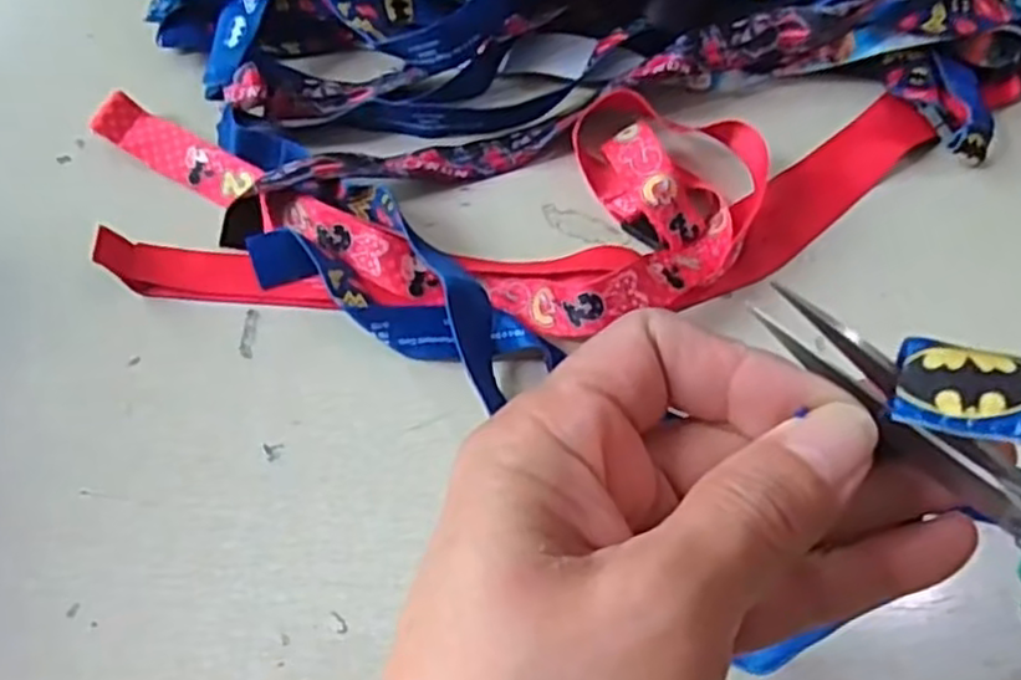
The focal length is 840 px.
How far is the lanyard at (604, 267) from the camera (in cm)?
33.3
